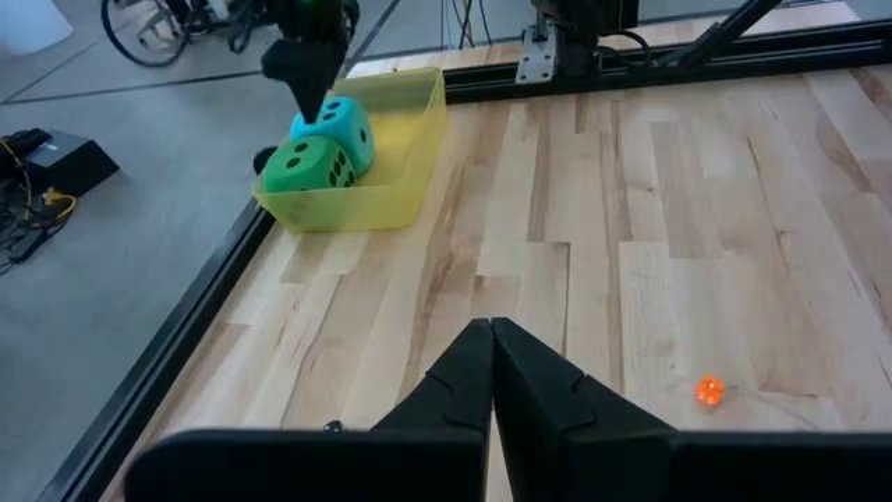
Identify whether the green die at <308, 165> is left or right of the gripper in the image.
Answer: left
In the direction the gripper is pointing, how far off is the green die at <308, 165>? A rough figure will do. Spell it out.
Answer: thirty-nine centimetres
